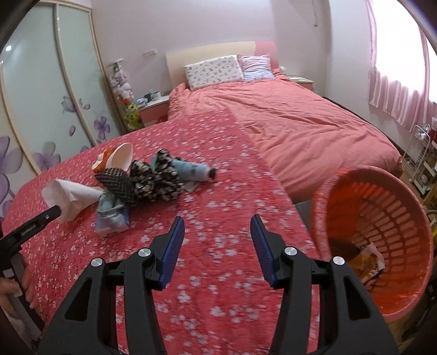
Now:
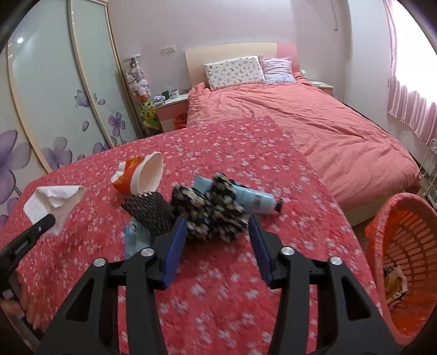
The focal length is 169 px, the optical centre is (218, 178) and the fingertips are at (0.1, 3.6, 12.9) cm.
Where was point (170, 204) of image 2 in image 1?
[129, 176]
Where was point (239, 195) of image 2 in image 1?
[179, 166]
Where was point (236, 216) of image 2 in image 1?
[172, 179]
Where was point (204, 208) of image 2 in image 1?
[150, 174]
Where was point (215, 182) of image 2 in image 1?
[158, 155]
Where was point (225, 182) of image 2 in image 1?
[163, 154]
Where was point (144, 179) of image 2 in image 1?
[116, 163]
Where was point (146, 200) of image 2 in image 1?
[111, 174]
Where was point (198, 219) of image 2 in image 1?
[144, 182]
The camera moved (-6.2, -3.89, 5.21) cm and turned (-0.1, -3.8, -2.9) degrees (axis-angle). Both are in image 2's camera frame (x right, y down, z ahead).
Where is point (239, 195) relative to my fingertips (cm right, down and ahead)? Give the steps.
In image 1: (179, 166)
Lens distortion: small
With the camera's turn undone = (179, 166) rotated by (0.1, 3.8, 2.9) degrees = (191, 164)
Shift in x = 191 − 239 = -48 px
Pixels from centre = 191 − 218 = -27 px
Depth = (focal length × move right − pixels from centre × move ahead) / shift = (169 × (-6.2) − (-27) × 5.21) / (-48) = (-1047.8 − (-140.67)) / (-48) = -907.13 / (-48) = 18.9 cm
Right of the camera = (x − centre x) × depth / focal length = (239 − 218) × 18.9 / 169 = 2.3 cm
Down from the camera = (y − centre y) × depth / focal length = (195 − 178) × 18.9 / 169 = 1.9 cm
From the fingertips = (right, down, depth) − fingertips = (2.3, 1.9, 18.9) − (0.1, 3.6, 12.9) = (2.2, -1.7, 6.0) cm
Would closing now pinch that exact spot? no
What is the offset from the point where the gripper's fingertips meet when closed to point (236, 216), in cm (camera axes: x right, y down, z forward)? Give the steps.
In image 1: (172, 179)
Lens distortion: small
With the camera's turn undone = (172, 179) rotated by (0.1, 3.8, 2.9) degrees = (184, 177)
Shift in x = 184 − 236 = -52 px
Pixels from centre = 184 − 218 = -34 px
Depth = (focal length × move right − pixels from centre × move ahead) / shift = (169 × (-6.2) − (-34) × 5.21) / (-52) = (-1047.8 − (-177.14)) / (-52) = -870.66 / (-52) = 16.7 cm
Right of the camera ≈ 1.9 cm
Down from the camera ≈ 3.9 cm
From the fingertips = (right, down, depth) − fingertips = (1.9, 3.9, 16.7) − (0.1, 3.6, 12.9) = (1.8, 0.3, 3.8) cm
Would closing now pinch that exact spot? no
